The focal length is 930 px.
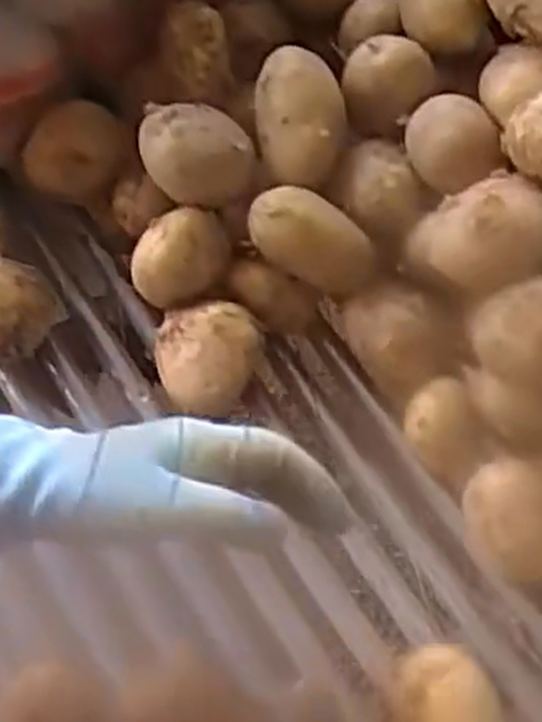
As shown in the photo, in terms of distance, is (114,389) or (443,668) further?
(114,389)

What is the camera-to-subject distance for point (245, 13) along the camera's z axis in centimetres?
63.3

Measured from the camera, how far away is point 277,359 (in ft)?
2.00

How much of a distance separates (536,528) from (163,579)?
20.9 centimetres

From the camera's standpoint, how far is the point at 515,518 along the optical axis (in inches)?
20.13

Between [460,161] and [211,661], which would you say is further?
[460,161]

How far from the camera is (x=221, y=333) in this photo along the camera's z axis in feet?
1.82

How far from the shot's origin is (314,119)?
21.80 inches

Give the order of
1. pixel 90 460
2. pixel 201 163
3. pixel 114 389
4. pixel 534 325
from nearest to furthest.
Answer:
1. pixel 90 460
2. pixel 534 325
3. pixel 201 163
4. pixel 114 389

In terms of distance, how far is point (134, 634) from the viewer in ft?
1.66

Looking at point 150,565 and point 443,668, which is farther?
point 150,565

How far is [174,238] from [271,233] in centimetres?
5.7

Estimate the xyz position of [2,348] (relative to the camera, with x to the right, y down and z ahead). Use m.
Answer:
(-0.160, -0.007, 0.562)

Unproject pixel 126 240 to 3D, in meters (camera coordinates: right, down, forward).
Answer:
(-0.097, -0.081, 0.636)

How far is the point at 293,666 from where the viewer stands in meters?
0.51

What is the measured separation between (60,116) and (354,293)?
221 millimetres

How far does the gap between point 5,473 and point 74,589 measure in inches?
5.02

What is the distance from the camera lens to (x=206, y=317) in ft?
1.84

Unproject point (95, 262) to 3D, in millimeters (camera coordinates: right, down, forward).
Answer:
(-120, -67, 649)

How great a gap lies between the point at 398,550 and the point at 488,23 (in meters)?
0.33

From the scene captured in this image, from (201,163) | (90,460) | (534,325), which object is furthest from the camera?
(201,163)

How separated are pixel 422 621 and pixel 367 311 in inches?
7.53

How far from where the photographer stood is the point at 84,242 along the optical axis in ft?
2.13
